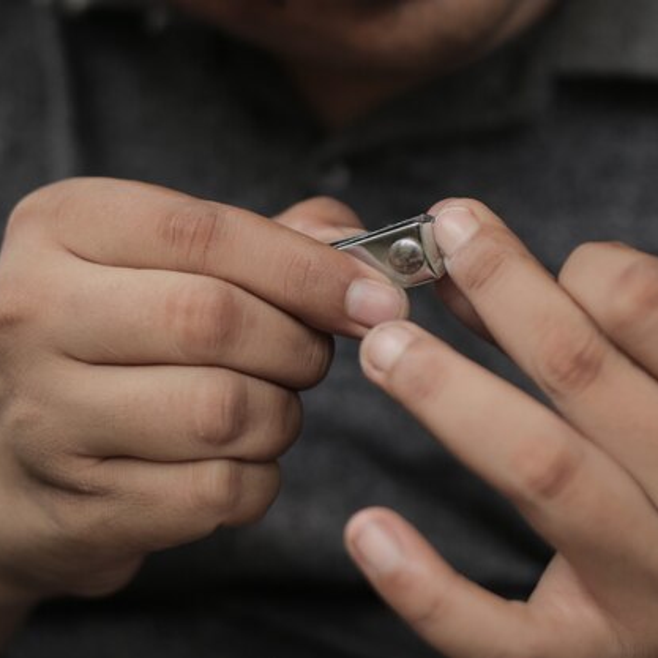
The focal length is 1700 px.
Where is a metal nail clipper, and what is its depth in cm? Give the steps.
Position in the image: (400, 251)
Edge pixels: (332, 243), (442, 257)
Size in the image = √((442 - 332)² + (257 - 243)²) = 111 px
Physical size ≈ 2.3 cm
Depth = focal length × physical size / size in the image = 1700 × 2.3 / 111 = 35.2 cm
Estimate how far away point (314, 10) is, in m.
0.413
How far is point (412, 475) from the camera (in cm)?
46.7
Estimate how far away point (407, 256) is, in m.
0.350
